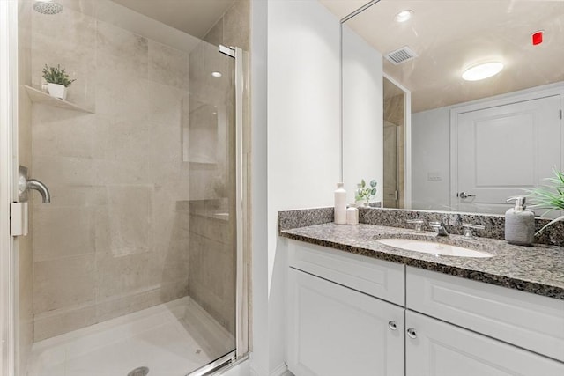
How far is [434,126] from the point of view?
52.3 inches

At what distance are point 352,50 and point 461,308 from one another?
1595mm

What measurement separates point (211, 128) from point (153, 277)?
4.04ft

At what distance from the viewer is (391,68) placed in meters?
1.49

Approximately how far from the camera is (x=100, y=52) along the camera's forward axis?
1.64m

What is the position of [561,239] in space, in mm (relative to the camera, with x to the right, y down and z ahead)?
(1076, 200, 940)

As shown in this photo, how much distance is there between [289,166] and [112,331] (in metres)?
1.59

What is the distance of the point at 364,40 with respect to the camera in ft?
5.28

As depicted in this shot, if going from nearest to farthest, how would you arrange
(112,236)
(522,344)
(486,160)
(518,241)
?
(522,344)
(518,241)
(486,160)
(112,236)

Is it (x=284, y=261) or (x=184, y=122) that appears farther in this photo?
(x=184, y=122)

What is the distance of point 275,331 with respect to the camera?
4.14 ft

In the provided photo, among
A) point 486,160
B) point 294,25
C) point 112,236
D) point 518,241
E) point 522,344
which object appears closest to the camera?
point 522,344

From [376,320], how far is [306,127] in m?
1.02

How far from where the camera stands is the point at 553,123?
3.28ft

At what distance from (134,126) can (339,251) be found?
5.58 feet

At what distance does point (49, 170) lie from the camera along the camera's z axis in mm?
1397

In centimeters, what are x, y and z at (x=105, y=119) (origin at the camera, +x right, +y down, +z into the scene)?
(-122, -47, 168)

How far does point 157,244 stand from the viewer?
1912mm

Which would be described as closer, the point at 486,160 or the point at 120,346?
the point at 486,160

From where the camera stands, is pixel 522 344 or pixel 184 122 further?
pixel 184 122

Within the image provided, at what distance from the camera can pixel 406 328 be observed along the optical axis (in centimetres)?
82

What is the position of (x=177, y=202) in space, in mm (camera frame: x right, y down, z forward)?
(-830, 119, 1943)

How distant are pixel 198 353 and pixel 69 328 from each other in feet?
2.74
